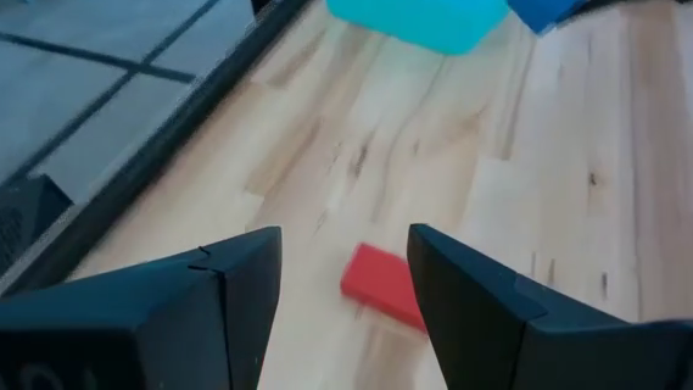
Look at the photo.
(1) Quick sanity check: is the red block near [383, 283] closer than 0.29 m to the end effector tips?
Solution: yep
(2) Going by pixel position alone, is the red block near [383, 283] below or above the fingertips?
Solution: below
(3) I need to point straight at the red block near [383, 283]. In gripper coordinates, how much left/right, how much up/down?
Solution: right: 0.032 m; down: 0.077 m
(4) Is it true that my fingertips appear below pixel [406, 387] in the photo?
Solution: nope
